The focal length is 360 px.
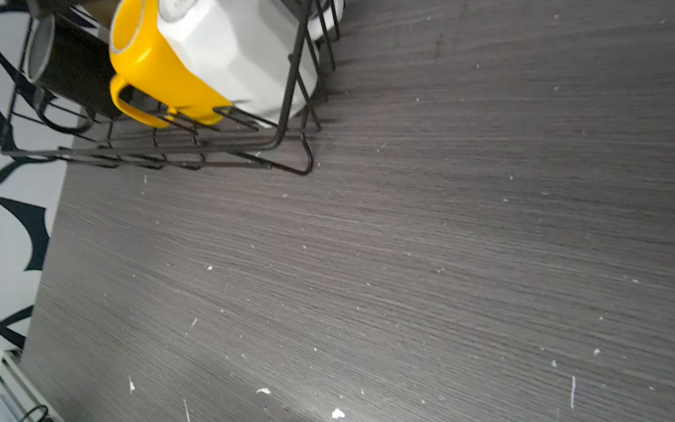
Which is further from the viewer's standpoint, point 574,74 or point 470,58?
point 470,58

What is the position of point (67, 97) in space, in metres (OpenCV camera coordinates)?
(-0.312, -0.121, 0.402)

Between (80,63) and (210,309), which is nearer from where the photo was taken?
(210,309)

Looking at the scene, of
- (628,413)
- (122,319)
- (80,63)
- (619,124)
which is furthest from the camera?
(122,319)

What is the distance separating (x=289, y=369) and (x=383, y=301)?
102mm

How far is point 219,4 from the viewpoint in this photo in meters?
0.229

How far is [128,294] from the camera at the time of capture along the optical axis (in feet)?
1.403

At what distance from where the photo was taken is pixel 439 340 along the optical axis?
9.76 inches

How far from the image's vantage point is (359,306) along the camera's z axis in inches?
11.06

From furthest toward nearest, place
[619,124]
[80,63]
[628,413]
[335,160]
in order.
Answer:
[80,63]
[335,160]
[619,124]
[628,413]

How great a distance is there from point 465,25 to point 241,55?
0.169m

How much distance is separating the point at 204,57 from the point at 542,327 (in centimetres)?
26.6

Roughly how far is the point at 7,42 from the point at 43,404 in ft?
1.704

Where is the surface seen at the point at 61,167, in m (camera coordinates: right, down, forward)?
(-0.488, -0.071, 0.599)

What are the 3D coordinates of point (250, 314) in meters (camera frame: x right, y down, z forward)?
(-0.084, 0.093, 0.329)

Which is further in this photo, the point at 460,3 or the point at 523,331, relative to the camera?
the point at 460,3

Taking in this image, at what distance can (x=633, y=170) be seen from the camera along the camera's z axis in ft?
0.736

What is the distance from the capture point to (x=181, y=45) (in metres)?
0.236

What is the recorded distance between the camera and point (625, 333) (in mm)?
205

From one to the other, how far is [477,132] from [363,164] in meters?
0.088

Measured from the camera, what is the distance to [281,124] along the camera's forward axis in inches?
9.13

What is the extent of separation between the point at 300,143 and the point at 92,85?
263 millimetres

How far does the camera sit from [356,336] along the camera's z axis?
27.6 centimetres
